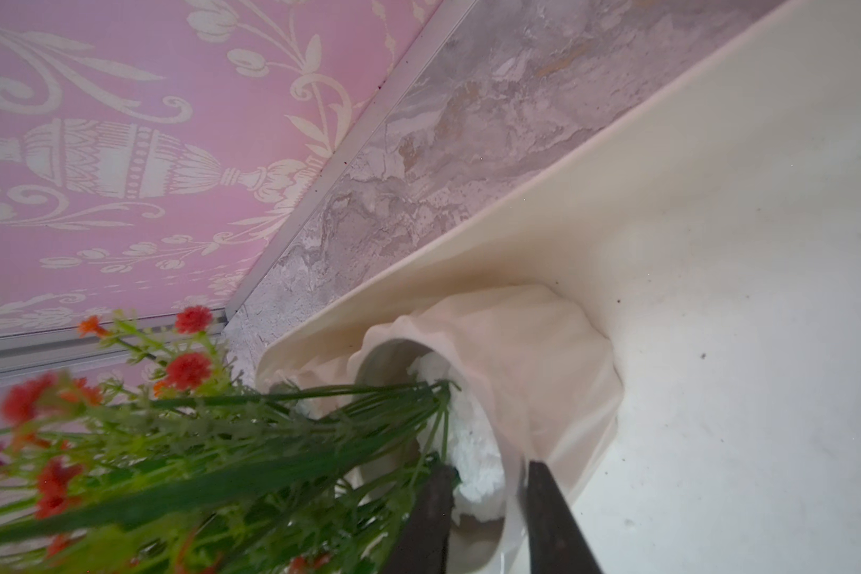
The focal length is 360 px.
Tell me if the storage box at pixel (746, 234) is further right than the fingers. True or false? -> True.
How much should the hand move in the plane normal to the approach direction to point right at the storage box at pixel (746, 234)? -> It's 3.6 in to the right and 1.8 in up.
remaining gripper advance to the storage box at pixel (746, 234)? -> I'd say 2.2 in.
